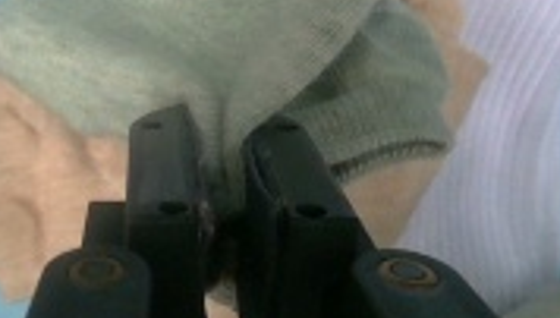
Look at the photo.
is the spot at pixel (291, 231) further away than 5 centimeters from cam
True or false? true
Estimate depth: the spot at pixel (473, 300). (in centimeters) 7.3 centimeters
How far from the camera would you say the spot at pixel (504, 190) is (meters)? 0.212 meters
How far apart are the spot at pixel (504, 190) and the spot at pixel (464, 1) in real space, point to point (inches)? 2.2 inches
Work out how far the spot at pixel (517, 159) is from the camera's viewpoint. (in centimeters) 21.2 centimeters
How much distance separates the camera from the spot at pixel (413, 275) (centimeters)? 7.7 centimeters
